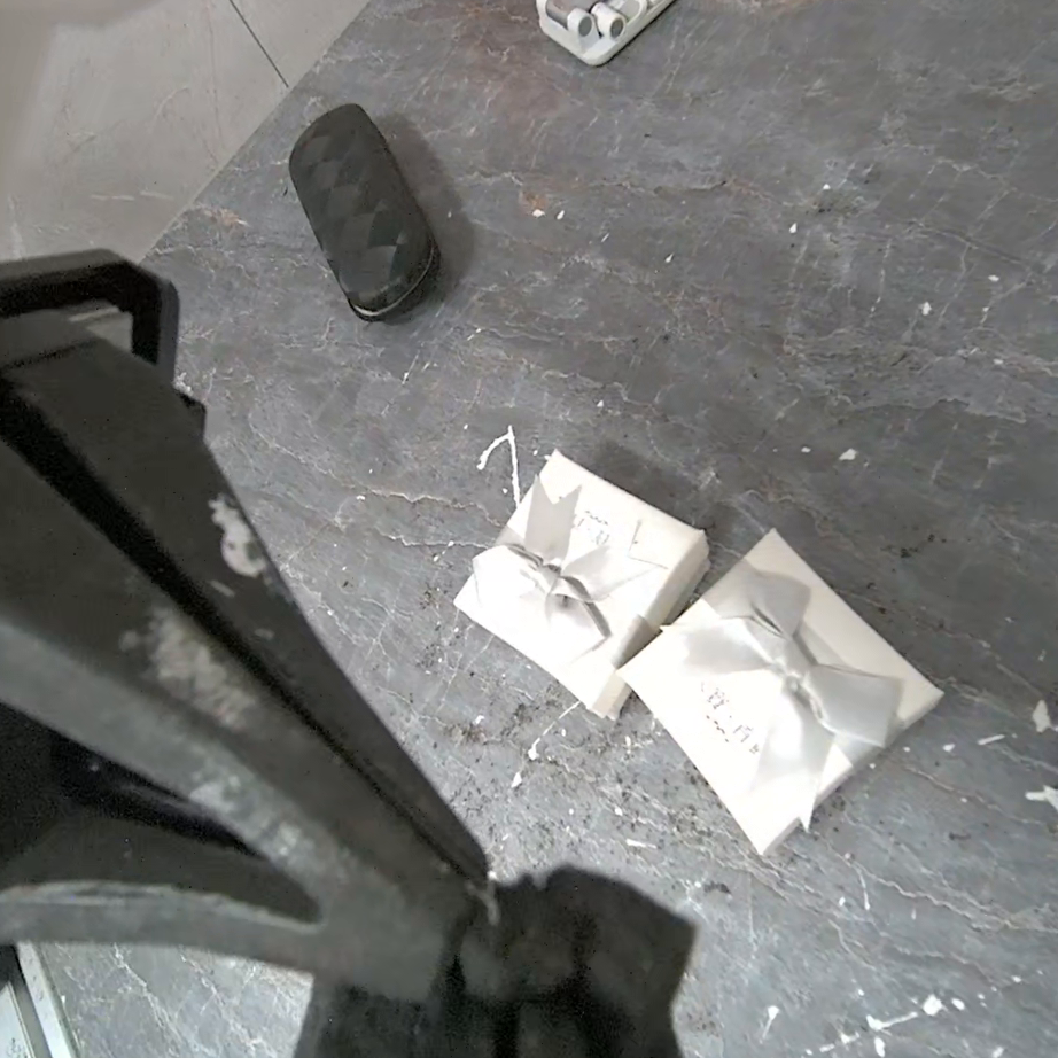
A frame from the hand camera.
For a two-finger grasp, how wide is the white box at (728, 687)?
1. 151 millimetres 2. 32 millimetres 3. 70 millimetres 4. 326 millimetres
3. 70 millimetres
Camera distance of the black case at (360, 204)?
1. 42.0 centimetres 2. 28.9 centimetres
1. 42.0 centimetres
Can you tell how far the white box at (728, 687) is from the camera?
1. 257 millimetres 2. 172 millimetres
1. 257 millimetres
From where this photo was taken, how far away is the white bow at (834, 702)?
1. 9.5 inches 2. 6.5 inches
1. 9.5 inches
